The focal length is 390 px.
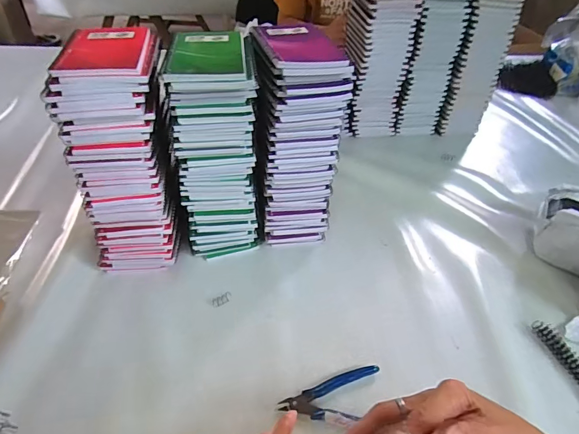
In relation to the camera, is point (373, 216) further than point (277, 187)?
Yes

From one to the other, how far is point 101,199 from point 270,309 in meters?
0.248

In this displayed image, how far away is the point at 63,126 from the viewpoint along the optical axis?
0.403 m

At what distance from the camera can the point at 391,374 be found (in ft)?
1.461

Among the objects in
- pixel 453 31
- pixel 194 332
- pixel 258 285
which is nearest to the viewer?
pixel 194 332

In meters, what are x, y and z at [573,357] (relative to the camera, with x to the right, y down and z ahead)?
(0.340, 0.168, 0.461)

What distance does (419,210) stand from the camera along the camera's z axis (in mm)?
654

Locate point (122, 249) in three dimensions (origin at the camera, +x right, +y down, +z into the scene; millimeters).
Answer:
(-222, 44, 515)

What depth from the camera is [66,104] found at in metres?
0.384

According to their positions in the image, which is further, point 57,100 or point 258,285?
point 258,285

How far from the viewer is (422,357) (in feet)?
1.514

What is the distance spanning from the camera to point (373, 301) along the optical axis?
0.514 meters

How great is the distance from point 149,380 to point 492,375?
15.49 inches

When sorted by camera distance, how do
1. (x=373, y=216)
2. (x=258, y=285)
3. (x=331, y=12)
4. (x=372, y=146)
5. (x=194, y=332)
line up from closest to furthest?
1. (x=194, y=332)
2. (x=258, y=285)
3. (x=373, y=216)
4. (x=372, y=146)
5. (x=331, y=12)

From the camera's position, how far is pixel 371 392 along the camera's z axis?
43.0 cm

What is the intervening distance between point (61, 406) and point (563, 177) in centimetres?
89.2

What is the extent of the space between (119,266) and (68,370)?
15.0cm

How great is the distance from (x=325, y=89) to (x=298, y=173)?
115 mm

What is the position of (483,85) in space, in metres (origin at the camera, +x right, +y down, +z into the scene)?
(0.406, -0.274, 0.805)

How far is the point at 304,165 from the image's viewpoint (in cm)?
50.0

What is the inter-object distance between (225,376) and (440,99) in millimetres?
693

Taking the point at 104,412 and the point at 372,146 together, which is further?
the point at 372,146

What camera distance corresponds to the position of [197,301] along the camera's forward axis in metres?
0.510
